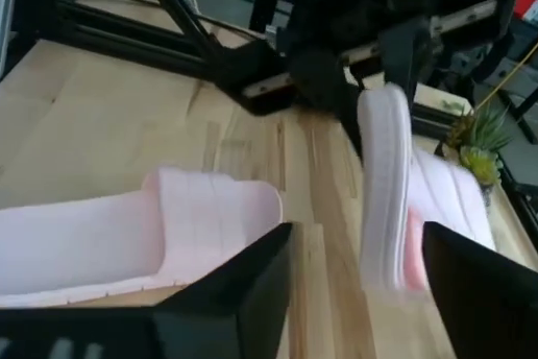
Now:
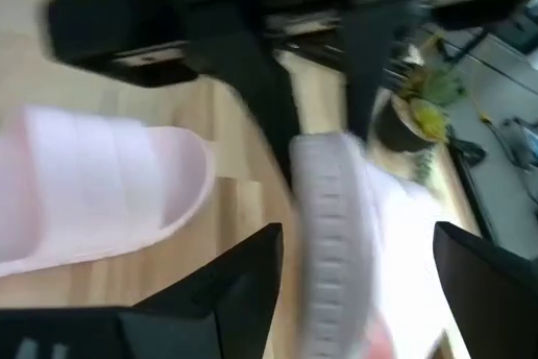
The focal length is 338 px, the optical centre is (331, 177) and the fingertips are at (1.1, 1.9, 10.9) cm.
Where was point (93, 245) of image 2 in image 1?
[197, 267]
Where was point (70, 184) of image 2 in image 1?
[184, 220]
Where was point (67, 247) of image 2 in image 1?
[180, 268]
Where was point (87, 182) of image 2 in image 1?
[194, 220]
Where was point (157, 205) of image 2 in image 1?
[242, 238]
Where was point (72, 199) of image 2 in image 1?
[185, 231]
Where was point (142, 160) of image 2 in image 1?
[232, 205]
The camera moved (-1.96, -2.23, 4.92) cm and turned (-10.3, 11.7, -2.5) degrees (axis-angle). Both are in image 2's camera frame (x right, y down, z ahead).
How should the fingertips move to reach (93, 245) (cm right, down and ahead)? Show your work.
Match in image 1: (197, 267)
Lens distortion: small
Corrected for the turn = (197, 267) rotated by (10.3, -11.7, 2.5) degrees = (112, 202)
Shift in y = 202 − 245 = -43 px
Pixels from centre = 202 − 177 = 25 px
Depth = (focal length × move down − pixels from centre × move ahead) / shift = (338 × (-2.23) − 25 × 4.92) / (-43) = (-753.74 − 123) / (-43) = -876.74 / (-43) = 20.4 cm
Right of the camera ≈ -14.6 cm
Down from the camera ≈ 4.2 cm
From the fingertips = (right, down, depth) − fingertips = (-14.6, 4.2, 20.4) − (1.1, 1.9, 10.9) = (-15.7, 2.3, 9.5) cm
Between the fingers? no
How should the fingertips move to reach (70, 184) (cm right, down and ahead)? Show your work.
Match in image 1: (184, 220)
Lens distortion: small
Corrected for the turn = (184, 220) rotated by (10.3, -11.7, 2.5) degrees = (93, 151)
Shift in y = 151 − 184 = -33 px
Pixels from centre = 151 − 177 = -26 px
Depth = (focal length × move down − pixels from centre × move ahead) / shift = (338 × (-2.23) − (-26) × 4.92) / (-33) = (-753.74 − (-127.92)) / (-33) = -625.82 / (-33) = 19.0 cm
Right of the camera ≈ -14.9 cm
Down from the camera ≈ 0.4 cm
From the fingertips = (right, down, depth) − fingertips = (-14.9, 0.4, 19.0) − (1.1, 1.9, 10.9) = (-16.0, -1.5, 8.1) cm
Between the fingers? no
